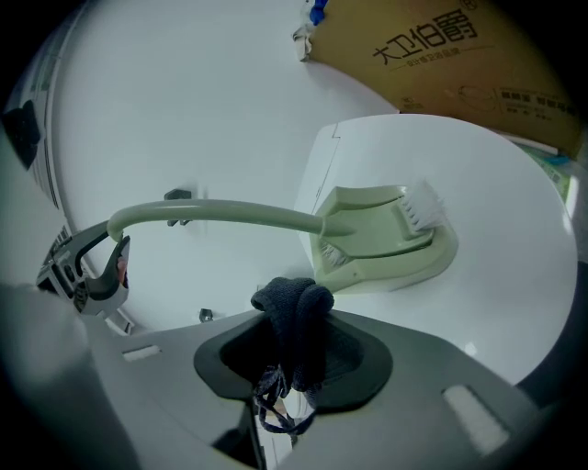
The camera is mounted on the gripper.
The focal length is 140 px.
**Question:** In this picture, how far from the camera is the bunched cloth? [cm] A rough figure will do.
**Answer:** About 8 cm

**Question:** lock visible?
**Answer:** No

**Question:** How far into the scene is the point at column 366, row 275, counting from the camera? [cm] A rough figure will do.
**Answer:** About 9 cm

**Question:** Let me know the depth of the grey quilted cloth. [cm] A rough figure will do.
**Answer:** Grey quilted cloth not visible

